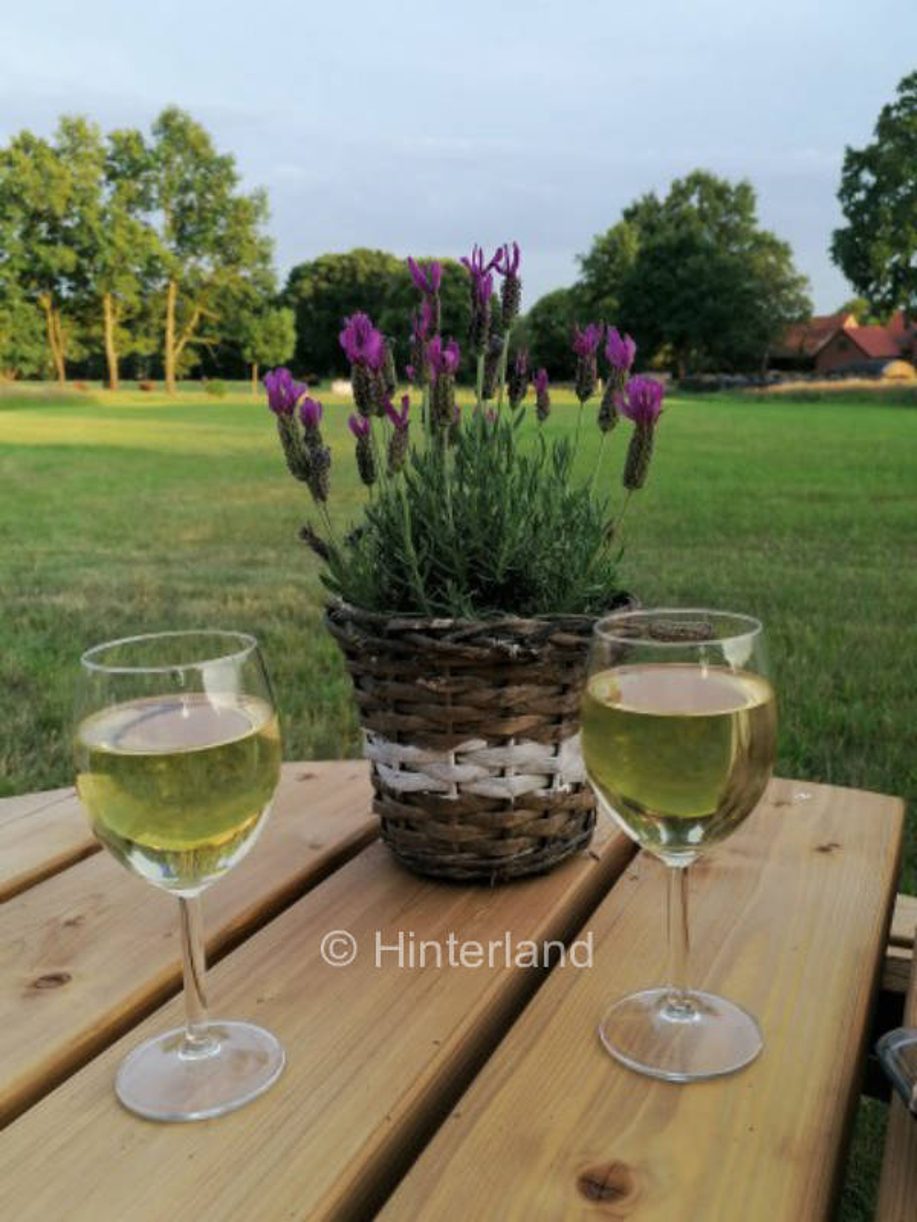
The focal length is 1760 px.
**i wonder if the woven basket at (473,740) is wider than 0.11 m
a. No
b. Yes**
b. Yes

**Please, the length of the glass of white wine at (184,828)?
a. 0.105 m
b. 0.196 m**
b. 0.196 m

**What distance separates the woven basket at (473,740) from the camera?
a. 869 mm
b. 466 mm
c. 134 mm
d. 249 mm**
a. 869 mm

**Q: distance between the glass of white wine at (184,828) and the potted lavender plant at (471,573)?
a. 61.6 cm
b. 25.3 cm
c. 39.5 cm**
b. 25.3 cm

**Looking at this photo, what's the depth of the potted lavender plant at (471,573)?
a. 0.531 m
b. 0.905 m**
b. 0.905 m

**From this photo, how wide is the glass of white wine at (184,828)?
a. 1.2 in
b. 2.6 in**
b. 2.6 in

